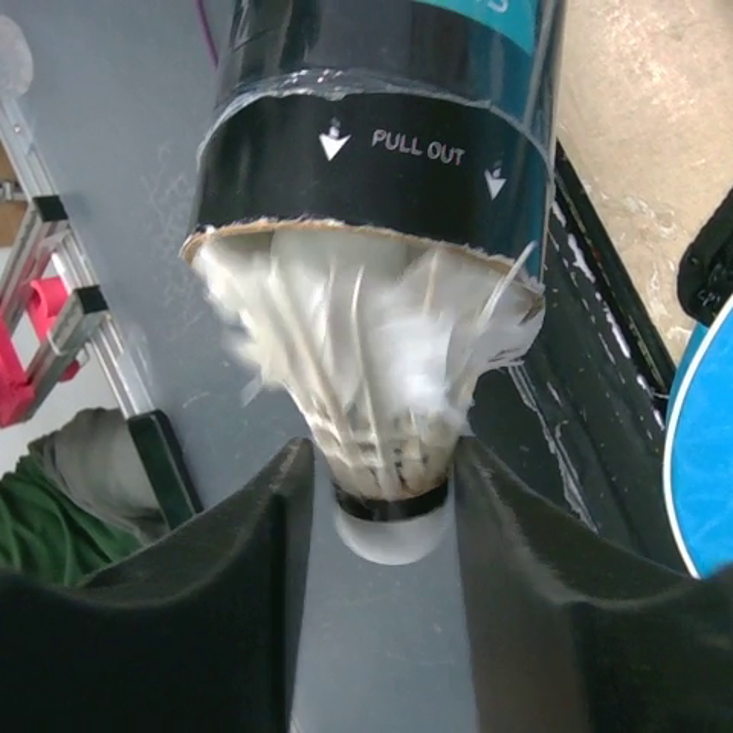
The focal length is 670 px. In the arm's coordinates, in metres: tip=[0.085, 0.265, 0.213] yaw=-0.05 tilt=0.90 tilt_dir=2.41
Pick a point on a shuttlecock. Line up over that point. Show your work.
Shuttlecock: pixel (381, 316)
Spot straight below the gripper: (704, 294)
Error right in the picture: about 0.017 m, ignoring height (the point only appears left of the landing spot because of the viewpoint)
Error up in the picture: about 0.037 m, ignoring height (the point only appears below the landing spot because of the viewpoint)
Picture right, in the arm's axes = (cos(yaw), sin(yaw)) = (cos(-0.05), sin(-0.05)) = (0.999, -0.050)
Picture up, in the arm's axes = (-sin(yaw), cos(yaw)) = (0.050, 0.999)
Move = error right * picture right + error up * picture up = 0.017 * (0.999, -0.050) + 0.037 * (0.050, 0.999) = (0.019, 0.036) m
Target = tip + move = (0.085, 0.265) + (0.019, 0.036) = (0.104, 0.301) m
Distance to move = sqrt(0.019^2 + 0.036^2) = 0.041 m
Already lined up (within 0.02 m)? 0.041 >= 0.02, so no
